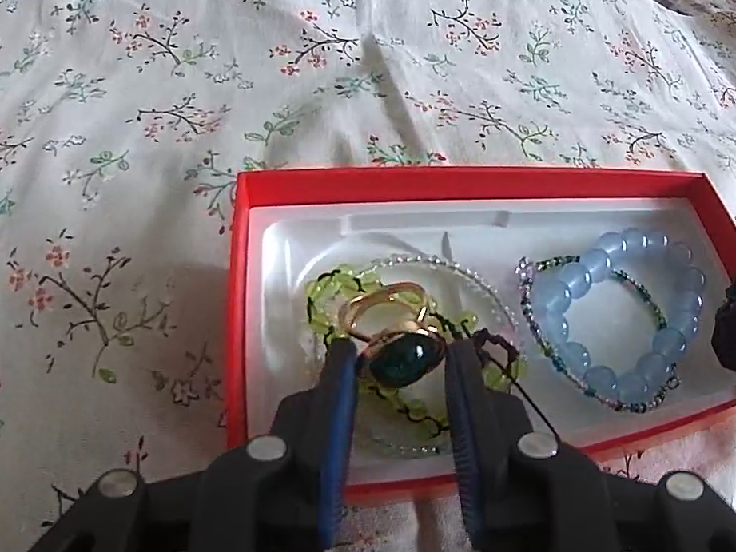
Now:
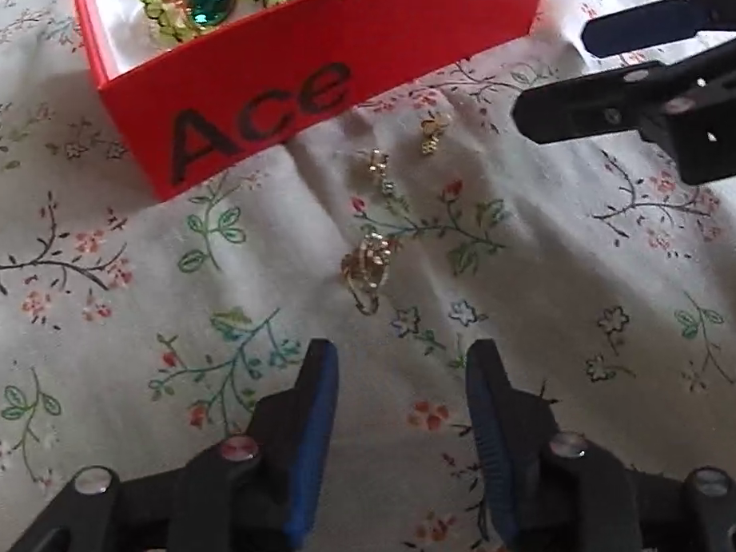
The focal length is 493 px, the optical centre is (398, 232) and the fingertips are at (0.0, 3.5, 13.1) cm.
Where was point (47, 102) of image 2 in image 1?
[169, 305]
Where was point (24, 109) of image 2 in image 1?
[140, 292]
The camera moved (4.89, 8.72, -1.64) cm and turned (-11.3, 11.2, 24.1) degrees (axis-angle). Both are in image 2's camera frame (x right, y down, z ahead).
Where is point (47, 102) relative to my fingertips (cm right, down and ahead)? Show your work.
Match in image 1: (169, 305)
Lens distortion: too large to triangulate
Estimated depth ~ 16.7 cm
Right of the camera ~ -15.1 cm
Down from the camera ~ -5.6 cm
Offset = (right, down, depth) - fingertips = (-15.1, -5.6, 16.7) - (0.0, 3.5, 13.1) = (-15.1, -9.1, 3.6) cm
Between the fingers? no
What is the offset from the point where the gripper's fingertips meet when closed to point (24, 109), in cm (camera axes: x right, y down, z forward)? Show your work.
Match in image 1: (140, 292)
Lens distortion: too large to triangulate
Estimated depth ~ 16.5 cm
Right of the camera ~ -16.4 cm
Down from the camera ~ -5.4 cm
Offset = (right, down, depth) - fingertips = (-16.4, -5.4, 16.5) - (0.0, 3.5, 13.1) = (-16.4, -8.9, 3.4) cm
Between the fingers? no
